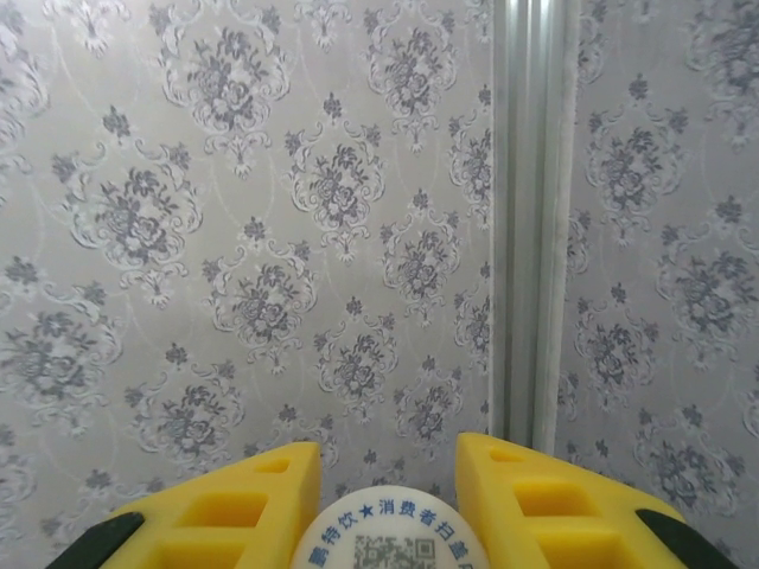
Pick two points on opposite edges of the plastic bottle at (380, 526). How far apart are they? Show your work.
Physical span: about 2.4 cm
Endpoints: (310, 526), (469, 526)
Apparent span = 469 - 310 = 159 px
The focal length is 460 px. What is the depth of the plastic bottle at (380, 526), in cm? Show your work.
Distance from the camera = focal length * physical span / apparent span = 460 * 2.4 / 159 = 6.9 cm
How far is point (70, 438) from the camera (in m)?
0.256
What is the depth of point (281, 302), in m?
0.294
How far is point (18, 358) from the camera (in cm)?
23.5
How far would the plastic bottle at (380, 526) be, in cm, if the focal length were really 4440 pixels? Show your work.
Distance from the camera = focal length * physical span / apparent span = 4440 * 2.4 / 159 = 67.0 cm
